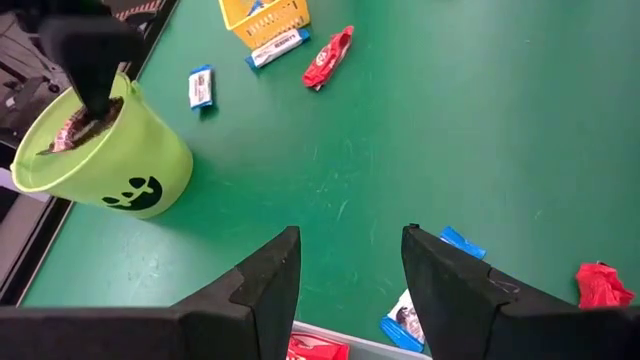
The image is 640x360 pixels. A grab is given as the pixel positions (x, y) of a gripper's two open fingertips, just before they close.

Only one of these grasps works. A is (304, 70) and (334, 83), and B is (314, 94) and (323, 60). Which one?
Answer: A

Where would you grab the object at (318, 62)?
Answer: [[313, 50], [355, 63]]

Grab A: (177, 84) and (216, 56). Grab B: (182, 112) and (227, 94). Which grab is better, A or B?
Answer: B

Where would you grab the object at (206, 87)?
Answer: [[181, 105], [226, 76]]

